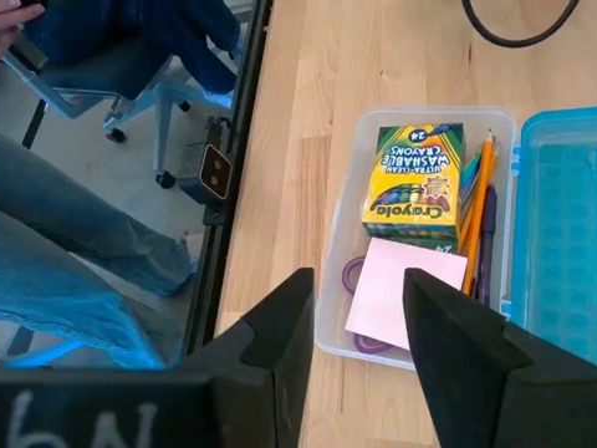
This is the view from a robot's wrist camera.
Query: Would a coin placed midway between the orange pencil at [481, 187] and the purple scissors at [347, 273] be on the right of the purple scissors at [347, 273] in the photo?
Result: Yes.
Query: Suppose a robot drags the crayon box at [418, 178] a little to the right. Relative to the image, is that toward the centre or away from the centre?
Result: Away from the centre.
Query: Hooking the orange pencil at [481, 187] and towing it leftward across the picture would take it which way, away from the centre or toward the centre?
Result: Toward the centre.
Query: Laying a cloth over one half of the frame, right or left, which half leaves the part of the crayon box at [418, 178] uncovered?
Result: Left.
